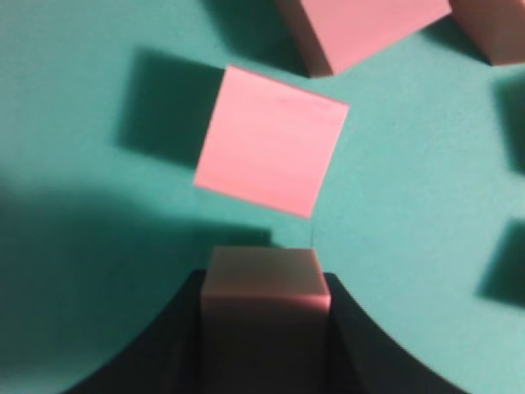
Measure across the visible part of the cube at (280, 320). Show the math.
Real size: about 3.0 cm
Endpoints: (201, 320), (327, 320)
Apparent size = 327 - 201 = 126 px
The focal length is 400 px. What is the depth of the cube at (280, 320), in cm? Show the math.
Depth = focal length * real size / apparent size = 400 * 3.0 / 126 = 9.5 cm
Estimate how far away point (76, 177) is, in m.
0.124
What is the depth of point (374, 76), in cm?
12.5
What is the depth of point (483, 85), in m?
0.128
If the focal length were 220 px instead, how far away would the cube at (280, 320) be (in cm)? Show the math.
Depth = focal length * real size / apparent size = 220 * 3.0 / 126 = 5.2 cm
